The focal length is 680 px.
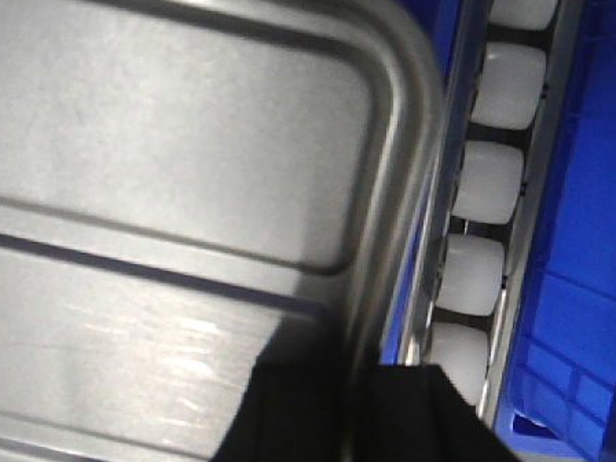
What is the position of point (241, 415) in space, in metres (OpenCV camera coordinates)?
(-0.009, 0.026, 0.095)

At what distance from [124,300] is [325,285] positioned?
3.6 centimetres

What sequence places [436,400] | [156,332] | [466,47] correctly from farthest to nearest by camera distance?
1. [466,47]
2. [156,332]
3. [436,400]

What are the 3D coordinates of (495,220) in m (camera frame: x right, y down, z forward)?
(0.075, -0.004, 0.265)

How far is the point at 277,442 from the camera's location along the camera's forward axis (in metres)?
0.088

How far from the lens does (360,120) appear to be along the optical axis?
105mm

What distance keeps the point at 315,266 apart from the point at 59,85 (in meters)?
0.051

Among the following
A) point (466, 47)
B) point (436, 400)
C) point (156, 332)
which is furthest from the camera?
point (466, 47)

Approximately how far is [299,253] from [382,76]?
3.2 centimetres

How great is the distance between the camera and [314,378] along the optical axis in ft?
0.333

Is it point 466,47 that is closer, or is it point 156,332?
point 156,332

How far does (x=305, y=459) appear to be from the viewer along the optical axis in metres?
0.084

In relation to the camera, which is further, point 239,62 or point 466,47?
point 466,47

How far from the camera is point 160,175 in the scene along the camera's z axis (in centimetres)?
11.3

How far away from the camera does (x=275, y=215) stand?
11.2 centimetres

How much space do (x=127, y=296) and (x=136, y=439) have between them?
1.13 inches

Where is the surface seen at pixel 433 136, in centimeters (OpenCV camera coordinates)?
(1.9, -1.5, 10.3)

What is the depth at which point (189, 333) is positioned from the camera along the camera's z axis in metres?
0.120

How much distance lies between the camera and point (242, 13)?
10.2 cm

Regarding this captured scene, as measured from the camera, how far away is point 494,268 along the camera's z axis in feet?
0.895

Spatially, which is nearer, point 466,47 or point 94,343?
point 94,343

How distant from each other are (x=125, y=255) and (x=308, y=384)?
40 millimetres

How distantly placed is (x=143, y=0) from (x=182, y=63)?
0.035 feet
